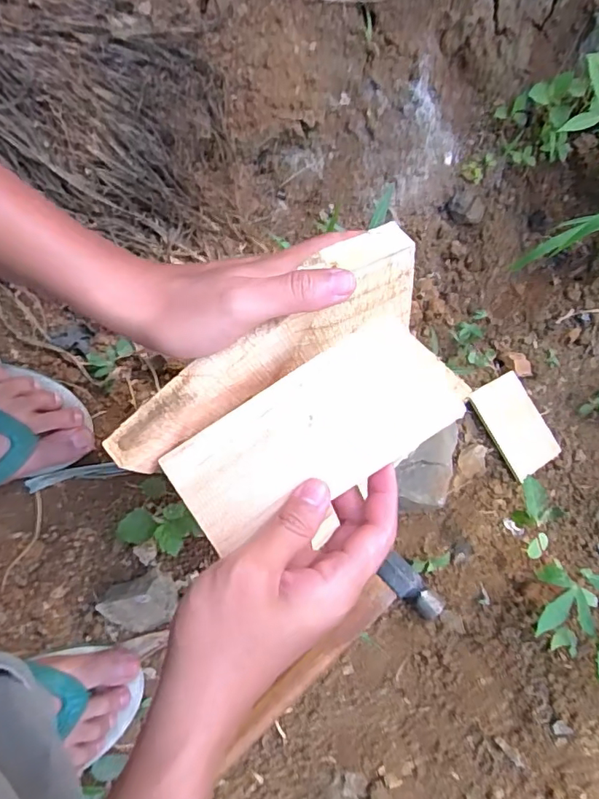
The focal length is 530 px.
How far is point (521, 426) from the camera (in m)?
0.564
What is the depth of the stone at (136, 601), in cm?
47.2
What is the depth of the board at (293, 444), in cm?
29.4
